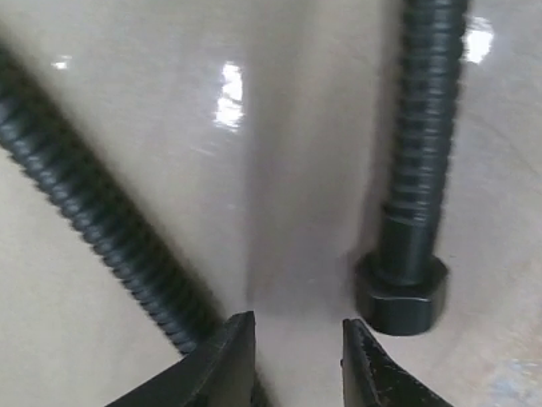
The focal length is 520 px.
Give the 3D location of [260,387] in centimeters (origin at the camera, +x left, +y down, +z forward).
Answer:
(0.3, 6.2, 17.3)

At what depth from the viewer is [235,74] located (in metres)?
0.119

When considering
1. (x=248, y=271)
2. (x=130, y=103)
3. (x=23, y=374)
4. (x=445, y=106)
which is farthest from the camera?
(x=23, y=374)

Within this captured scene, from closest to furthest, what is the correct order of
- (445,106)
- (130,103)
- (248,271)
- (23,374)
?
(445,106) < (130,103) < (248,271) < (23,374)

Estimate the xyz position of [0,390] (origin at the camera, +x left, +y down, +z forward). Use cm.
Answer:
(9.8, 6.8, 19.5)

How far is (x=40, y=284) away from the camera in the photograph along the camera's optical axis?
163 mm

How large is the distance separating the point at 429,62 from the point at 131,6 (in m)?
0.063

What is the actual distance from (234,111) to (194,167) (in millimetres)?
19

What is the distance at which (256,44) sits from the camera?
4.53 inches

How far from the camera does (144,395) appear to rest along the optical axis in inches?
3.45

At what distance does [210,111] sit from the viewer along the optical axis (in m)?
0.125

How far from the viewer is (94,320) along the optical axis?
16.8 cm

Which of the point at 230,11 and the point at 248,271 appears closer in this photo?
the point at 230,11

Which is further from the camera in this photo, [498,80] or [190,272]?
[190,272]

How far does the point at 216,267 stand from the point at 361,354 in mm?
57

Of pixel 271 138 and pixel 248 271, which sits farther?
pixel 248 271

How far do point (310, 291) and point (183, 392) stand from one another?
0.217ft

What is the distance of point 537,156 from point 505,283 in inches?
1.52

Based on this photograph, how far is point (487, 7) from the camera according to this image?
103mm

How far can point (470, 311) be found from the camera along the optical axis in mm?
144

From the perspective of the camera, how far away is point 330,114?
0.394 ft

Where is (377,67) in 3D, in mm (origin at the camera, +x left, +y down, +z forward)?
(-23, -29, 113)

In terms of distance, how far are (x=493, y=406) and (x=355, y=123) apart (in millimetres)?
110
